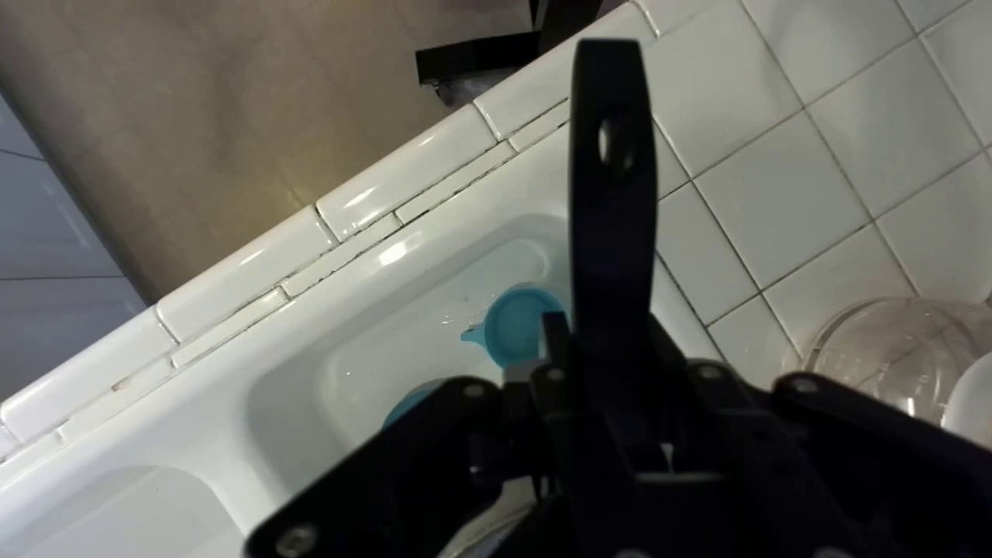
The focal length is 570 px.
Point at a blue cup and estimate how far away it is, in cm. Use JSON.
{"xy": [508, 332], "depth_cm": 63.9}
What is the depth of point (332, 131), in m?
1.41
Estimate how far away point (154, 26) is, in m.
1.40
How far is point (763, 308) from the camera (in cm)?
48.2
